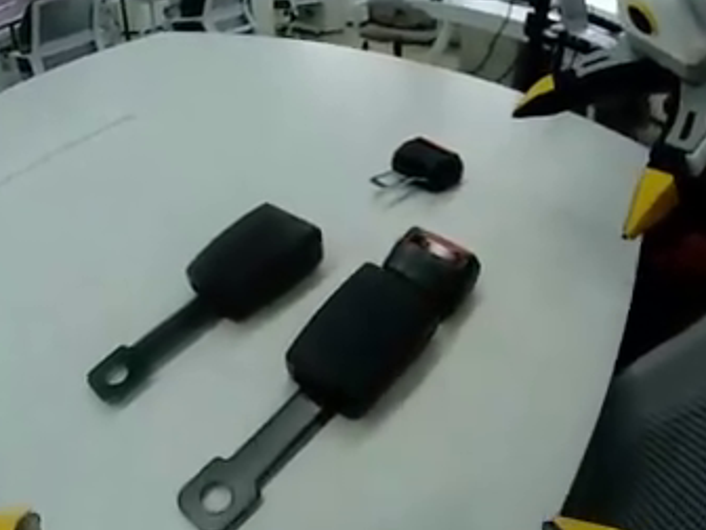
Estimate how far from the lens the surface at (150, 430) is. I need it in centimetres. Roughly is fine. Around 18 cm
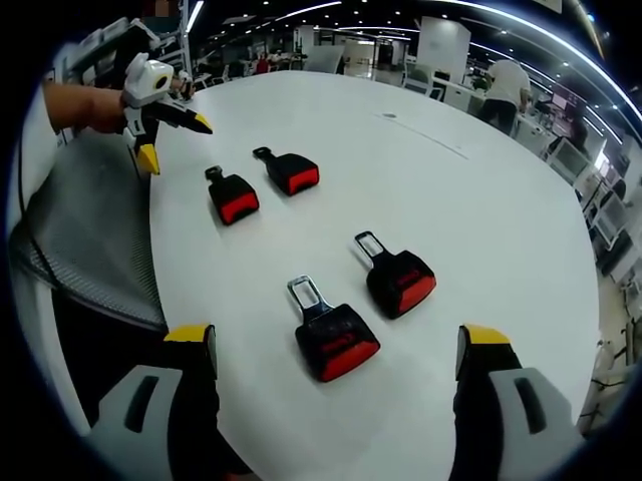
Estimate how far from the lens the surface at (382, 340) is. I need it in centimetres. Roughly is fine. Around 16 cm
